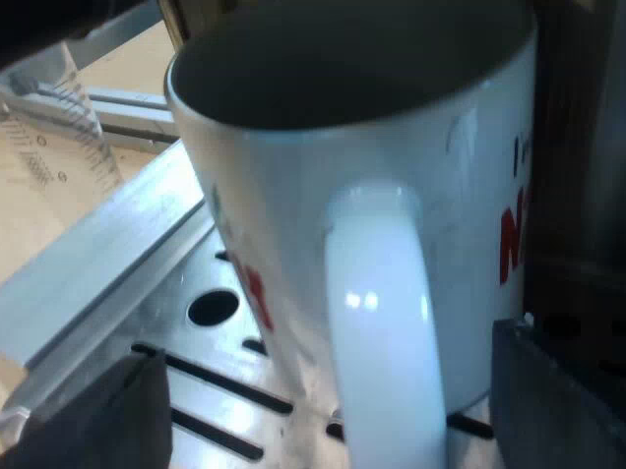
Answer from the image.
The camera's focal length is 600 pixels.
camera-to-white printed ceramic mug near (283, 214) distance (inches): 4.6
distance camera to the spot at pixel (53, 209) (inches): 13.4
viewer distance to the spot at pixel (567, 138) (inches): 6.5
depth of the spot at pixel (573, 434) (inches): 3.3
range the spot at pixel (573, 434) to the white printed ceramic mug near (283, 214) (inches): 2.5
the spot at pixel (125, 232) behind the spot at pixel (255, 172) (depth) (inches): 6.2
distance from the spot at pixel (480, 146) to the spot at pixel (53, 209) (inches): 11.3
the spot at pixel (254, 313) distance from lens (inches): 6.3
